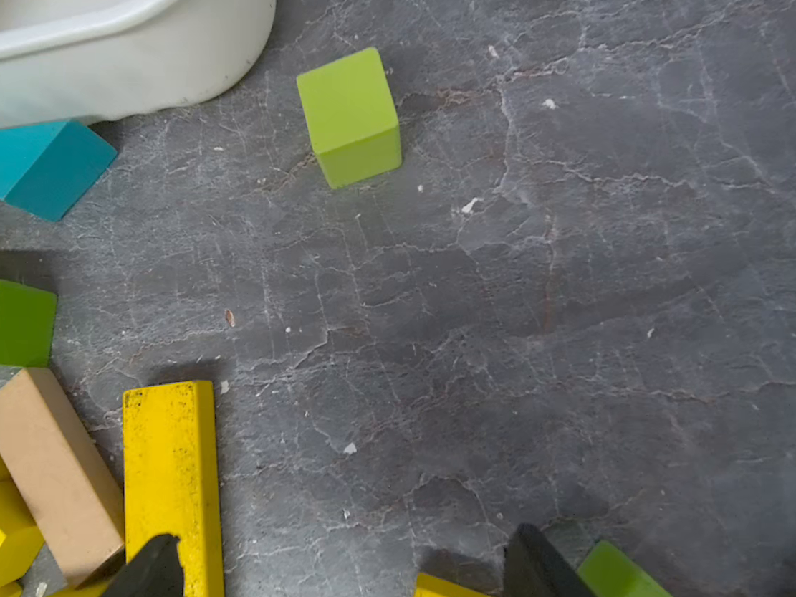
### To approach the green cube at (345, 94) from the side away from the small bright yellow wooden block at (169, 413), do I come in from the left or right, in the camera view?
right

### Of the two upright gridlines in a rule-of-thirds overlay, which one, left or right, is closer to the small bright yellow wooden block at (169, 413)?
left

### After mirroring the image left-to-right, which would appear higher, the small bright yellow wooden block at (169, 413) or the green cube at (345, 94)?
the green cube

